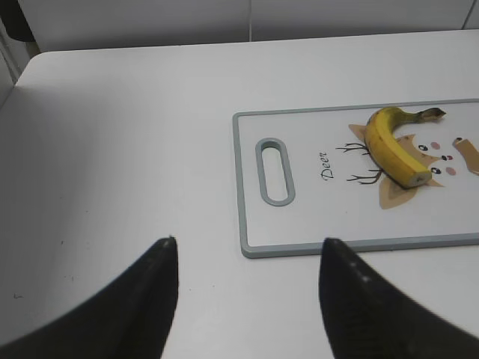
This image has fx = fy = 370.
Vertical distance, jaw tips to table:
24.0 cm
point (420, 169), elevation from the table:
3.3 cm
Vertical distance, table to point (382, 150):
3.0 cm
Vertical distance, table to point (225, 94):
0.0 cm
